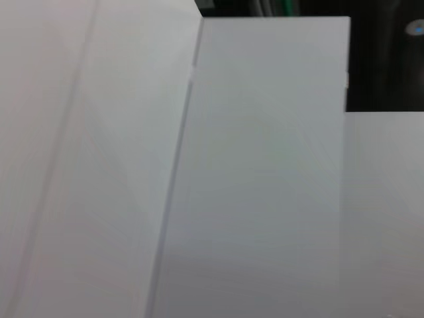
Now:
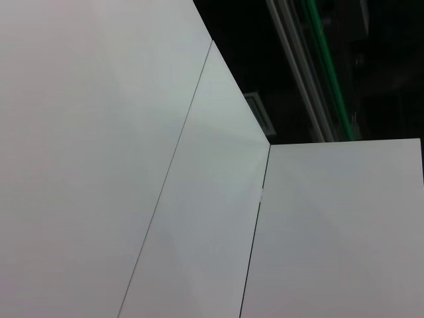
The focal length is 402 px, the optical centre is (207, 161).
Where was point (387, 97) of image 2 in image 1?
out of view
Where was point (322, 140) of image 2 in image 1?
[260, 13]
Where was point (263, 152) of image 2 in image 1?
[195, 26]
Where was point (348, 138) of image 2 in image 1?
[286, 12]
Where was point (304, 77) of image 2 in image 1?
out of view
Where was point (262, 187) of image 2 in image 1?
[193, 65]
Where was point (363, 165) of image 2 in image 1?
[293, 44]
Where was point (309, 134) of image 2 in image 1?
[247, 7]
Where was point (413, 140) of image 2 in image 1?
[344, 18]
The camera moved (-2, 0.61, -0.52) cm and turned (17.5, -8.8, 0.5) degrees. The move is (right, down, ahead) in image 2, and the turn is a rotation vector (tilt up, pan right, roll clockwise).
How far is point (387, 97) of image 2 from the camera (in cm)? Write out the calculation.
Match in image 1: out of view, so can't triangulate
Depth by eye ≈ 303.6 cm
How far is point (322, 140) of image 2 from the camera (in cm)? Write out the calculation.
Match in image 1: (260, 13)
Lens distortion: small
Corrected for the turn = (260, 13) rotated by (-17.5, 8.8, -0.5) degrees = (319, 139)
Parallax in x = 319 − 322 = -3 px, too small to triangulate
Depth by eye ≈ 291.2 cm
